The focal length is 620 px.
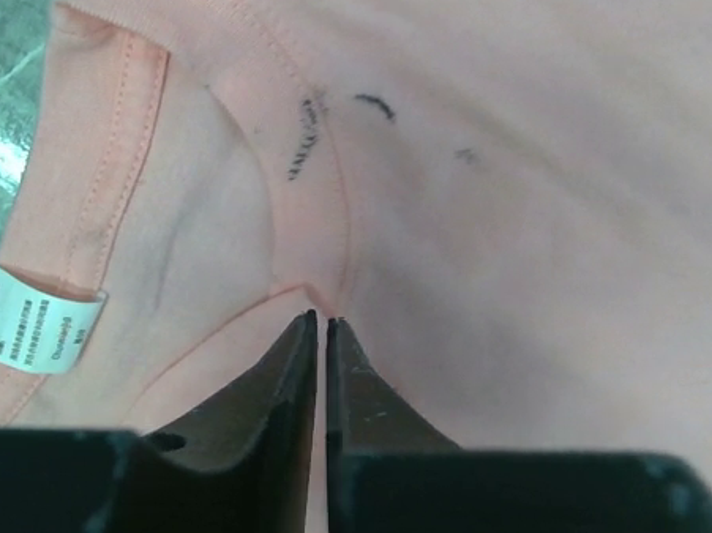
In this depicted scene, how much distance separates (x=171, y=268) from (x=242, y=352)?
0.03 meters

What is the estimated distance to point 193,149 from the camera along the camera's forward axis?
0.16 meters

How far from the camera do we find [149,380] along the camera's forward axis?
0.18m

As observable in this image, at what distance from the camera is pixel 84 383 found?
180mm

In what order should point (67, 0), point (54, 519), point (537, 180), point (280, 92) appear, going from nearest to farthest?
point (54, 519), point (67, 0), point (280, 92), point (537, 180)

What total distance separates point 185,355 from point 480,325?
90 millimetres

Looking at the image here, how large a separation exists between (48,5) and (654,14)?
157 mm

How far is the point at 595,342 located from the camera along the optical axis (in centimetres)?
20.1

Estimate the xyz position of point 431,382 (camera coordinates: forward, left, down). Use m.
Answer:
(0.197, -0.024, 0.037)

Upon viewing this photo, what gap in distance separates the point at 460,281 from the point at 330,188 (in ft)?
0.16

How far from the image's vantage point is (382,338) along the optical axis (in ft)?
0.62

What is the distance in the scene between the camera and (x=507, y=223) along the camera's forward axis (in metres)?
0.18

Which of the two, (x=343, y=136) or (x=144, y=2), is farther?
(x=343, y=136)

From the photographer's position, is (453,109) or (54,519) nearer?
(54,519)

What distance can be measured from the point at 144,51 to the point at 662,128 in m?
0.14

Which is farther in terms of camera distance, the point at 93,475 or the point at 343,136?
the point at 343,136

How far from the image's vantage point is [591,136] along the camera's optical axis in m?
0.18

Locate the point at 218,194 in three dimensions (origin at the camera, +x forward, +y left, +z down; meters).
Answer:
(0.167, 0.037, -0.019)

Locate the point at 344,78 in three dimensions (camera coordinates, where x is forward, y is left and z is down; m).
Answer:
(0.157, 0.003, -0.048)

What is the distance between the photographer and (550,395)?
0.20m

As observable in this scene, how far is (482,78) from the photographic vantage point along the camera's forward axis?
0.17 m

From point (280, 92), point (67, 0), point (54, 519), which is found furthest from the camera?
point (280, 92)

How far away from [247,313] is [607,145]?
0.12 metres
